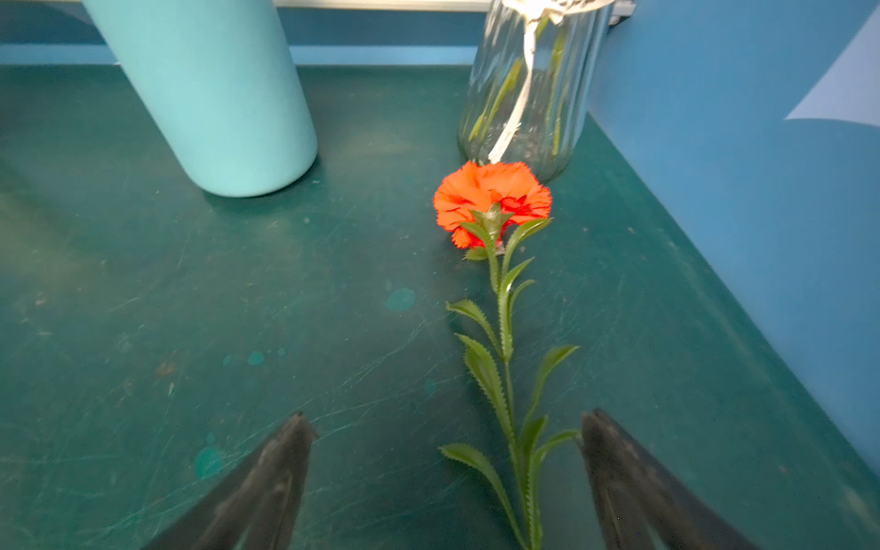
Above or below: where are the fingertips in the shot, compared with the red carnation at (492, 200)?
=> Below.
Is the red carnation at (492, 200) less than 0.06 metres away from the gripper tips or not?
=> No.
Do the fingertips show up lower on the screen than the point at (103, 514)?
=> No.
